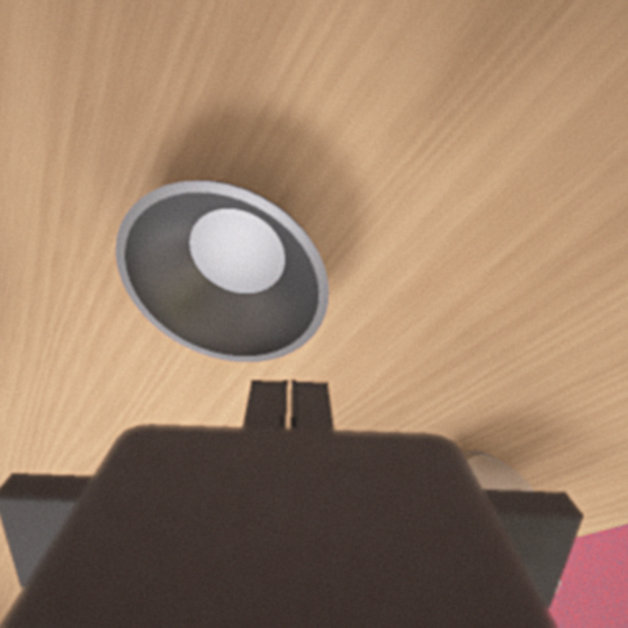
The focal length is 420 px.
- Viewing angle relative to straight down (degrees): 41
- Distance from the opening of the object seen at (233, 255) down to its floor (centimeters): 2.4
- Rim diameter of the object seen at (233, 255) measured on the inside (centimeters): 8.0
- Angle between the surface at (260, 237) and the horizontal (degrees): 0
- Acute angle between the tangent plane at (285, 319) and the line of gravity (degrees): 38
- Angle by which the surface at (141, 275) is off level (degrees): 61
